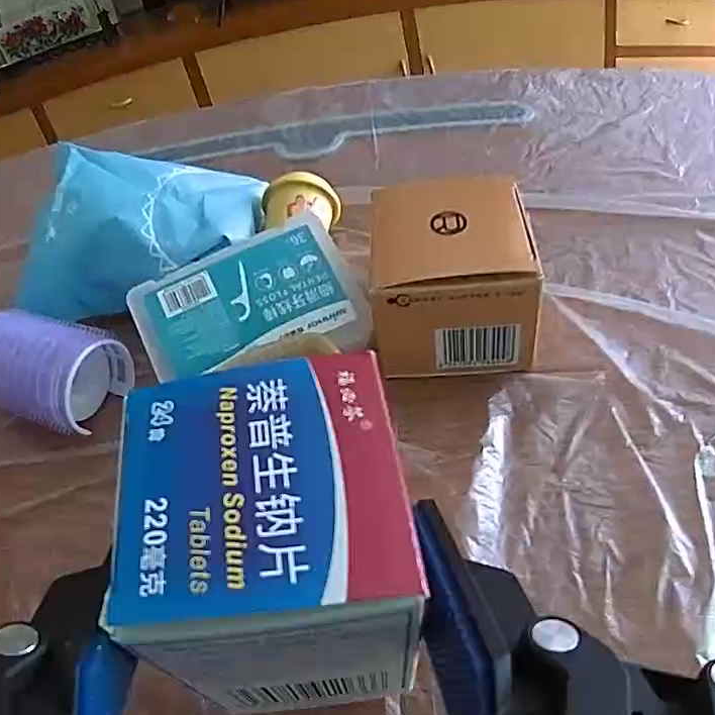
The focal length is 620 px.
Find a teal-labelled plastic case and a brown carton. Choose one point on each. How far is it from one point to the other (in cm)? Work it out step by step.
Teal-labelled plastic case: pixel (251, 304), depth: about 22.0 cm
Brown carton: pixel (453, 279), depth: about 18.9 cm
Offset across the image: about 6.5 cm
Depth offset = 22.0 - 18.9 = 3.1 cm
Distance = sqrt(offset across the image^2 + depth offset^2) = sqrt(6.5^2 + 3.1^2) = 7.2 cm
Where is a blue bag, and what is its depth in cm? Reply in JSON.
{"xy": [125, 228], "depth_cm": 25.5}
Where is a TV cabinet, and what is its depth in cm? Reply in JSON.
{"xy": [317, 46], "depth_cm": 145.0}
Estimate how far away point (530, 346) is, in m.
0.204
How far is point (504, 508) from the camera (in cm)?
18.3
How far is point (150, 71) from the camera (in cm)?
149.2
